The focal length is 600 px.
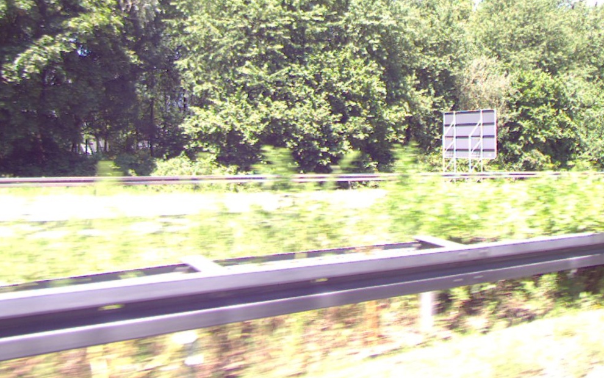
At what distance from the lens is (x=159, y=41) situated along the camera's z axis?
32.8 meters

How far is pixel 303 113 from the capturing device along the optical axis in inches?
1259

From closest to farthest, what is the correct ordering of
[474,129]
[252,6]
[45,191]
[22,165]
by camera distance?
[45,191] < [22,165] < [252,6] < [474,129]

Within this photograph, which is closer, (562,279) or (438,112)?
(562,279)

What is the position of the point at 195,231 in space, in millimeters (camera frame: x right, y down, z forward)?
(-810, 308, 4532)

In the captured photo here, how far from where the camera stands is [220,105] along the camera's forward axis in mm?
33456

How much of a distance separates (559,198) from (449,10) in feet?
127

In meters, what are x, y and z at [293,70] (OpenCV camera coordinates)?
(-0.48, -6.38, 33.29)

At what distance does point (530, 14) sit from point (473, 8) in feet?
15.3

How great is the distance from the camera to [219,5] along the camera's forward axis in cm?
3392

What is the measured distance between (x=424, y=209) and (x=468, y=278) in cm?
71

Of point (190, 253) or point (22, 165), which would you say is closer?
point (190, 253)

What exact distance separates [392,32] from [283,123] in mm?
10829

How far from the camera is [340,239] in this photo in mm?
5471

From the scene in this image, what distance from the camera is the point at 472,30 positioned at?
46.5 meters

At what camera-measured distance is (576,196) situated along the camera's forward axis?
18.7ft

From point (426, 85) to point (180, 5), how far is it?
1879 cm

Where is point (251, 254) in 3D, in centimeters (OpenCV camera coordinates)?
(-37, 44, 429)

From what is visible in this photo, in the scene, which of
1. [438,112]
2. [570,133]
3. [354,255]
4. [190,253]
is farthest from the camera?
[570,133]

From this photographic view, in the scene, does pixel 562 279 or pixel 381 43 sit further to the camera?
pixel 381 43

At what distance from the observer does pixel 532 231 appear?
208 inches

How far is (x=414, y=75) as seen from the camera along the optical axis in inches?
1685

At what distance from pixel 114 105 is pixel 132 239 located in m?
30.9
